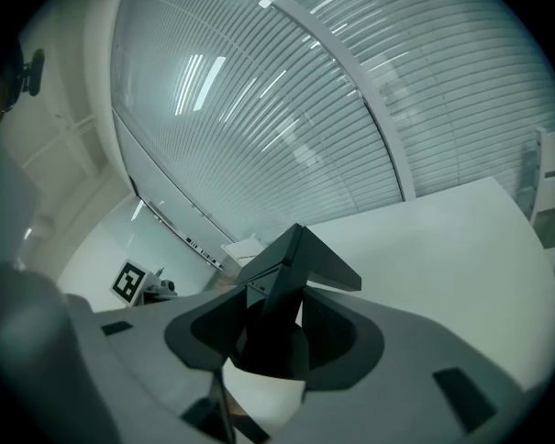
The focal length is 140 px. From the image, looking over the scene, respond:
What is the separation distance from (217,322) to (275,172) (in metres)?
0.48

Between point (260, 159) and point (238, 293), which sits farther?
point (260, 159)

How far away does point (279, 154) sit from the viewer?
43.1cm

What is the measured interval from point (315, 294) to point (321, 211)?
0.47 m

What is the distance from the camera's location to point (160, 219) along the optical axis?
7.432 feet

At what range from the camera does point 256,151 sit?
1.495 feet

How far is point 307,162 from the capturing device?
1.348ft

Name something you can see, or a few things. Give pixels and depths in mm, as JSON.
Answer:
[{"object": "telephone", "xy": [293, 266], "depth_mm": 102}]

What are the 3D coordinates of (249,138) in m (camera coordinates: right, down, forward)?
(-0.094, -0.283, 0.428)

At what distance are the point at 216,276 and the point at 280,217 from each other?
108.27 inches

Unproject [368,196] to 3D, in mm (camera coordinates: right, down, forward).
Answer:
(290, -81, 393)

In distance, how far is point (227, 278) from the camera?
258.6 cm

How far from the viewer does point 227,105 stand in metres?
0.36

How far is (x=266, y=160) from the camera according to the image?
1.523 feet

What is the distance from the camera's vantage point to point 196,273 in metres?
2.48

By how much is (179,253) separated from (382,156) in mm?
3132

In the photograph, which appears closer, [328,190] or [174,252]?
[328,190]

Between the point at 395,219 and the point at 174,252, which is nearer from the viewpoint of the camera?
the point at 395,219
